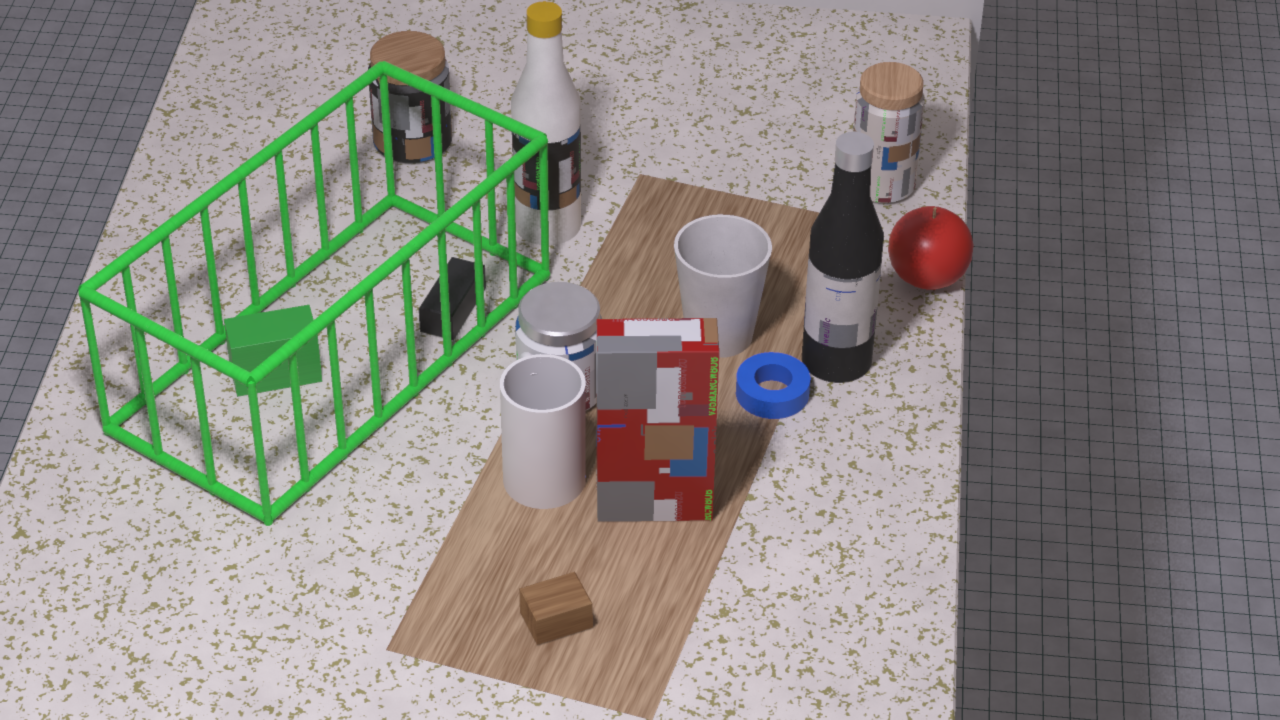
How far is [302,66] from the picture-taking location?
251.2cm

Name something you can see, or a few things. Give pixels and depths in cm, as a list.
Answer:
- block [556, 608]: 195.9 cm

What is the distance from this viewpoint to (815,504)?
82.06 inches

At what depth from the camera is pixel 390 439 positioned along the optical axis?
84.01 inches

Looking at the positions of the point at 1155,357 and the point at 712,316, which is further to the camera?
the point at 1155,357

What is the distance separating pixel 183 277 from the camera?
228.0 cm

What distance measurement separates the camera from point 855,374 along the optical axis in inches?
86.11

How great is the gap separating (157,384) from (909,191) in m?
0.698

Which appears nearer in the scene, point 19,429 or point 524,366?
point 524,366

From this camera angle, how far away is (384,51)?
235.4 centimetres

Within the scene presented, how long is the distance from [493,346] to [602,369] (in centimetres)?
28.2

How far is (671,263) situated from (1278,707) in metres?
1.145

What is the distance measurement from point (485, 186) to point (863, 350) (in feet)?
1.127

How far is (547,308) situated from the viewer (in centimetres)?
211.1

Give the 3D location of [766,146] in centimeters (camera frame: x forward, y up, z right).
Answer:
(242.7, 19.9, 11.8)

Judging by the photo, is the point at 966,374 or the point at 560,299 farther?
the point at 966,374

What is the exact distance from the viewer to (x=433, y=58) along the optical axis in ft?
7.699

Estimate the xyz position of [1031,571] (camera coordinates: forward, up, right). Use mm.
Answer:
(3199, -260, 481)
